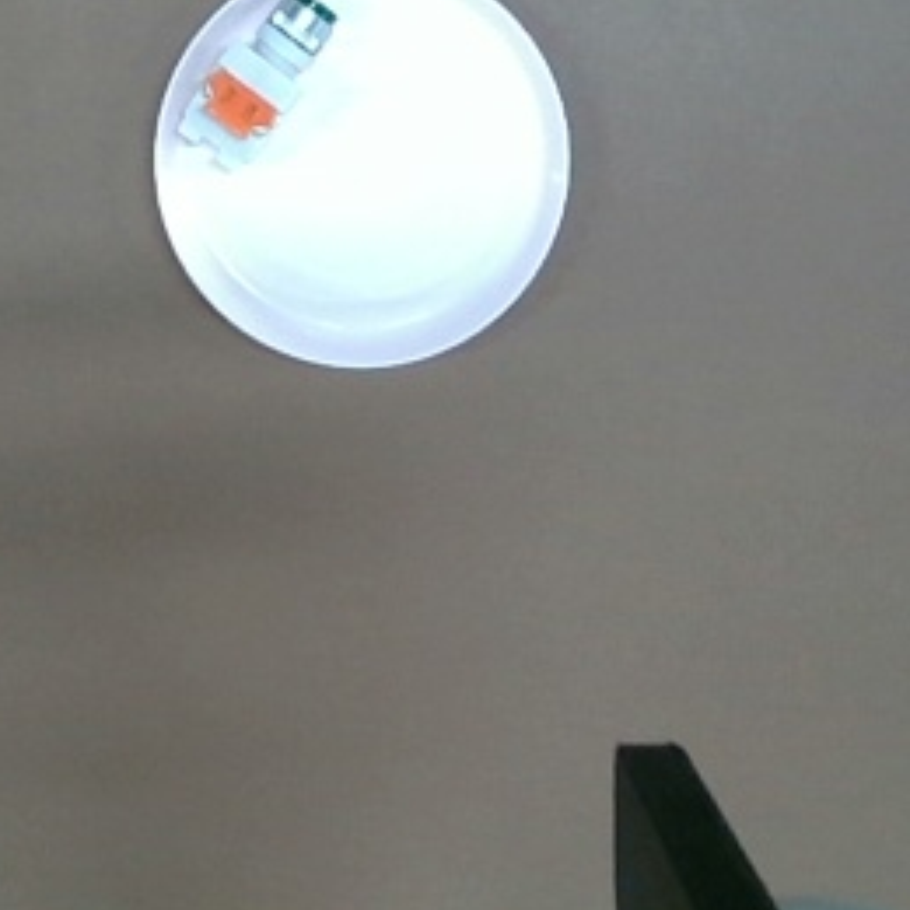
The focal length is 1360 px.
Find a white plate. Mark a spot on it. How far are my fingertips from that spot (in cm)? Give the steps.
Where the fingertips would meet: at (216, 775), depth ≈ 16.4 cm
White plate: at (393, 215), depth ≈ 61.9 cm
Ahead = object depth - fingertip depth = 61.9 - 16.4 = 45.5 cm
Right of the fingertips ≈ 5.1 cm
Down from the fingertips ≈ -9.0 cm
Total distance = √(ahead² + right² + down²) = √(45.5² + 5.1² + (-9.0)²) = 46.7 cm
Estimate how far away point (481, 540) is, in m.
0.64
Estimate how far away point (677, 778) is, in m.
0.14
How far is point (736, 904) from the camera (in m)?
0.11
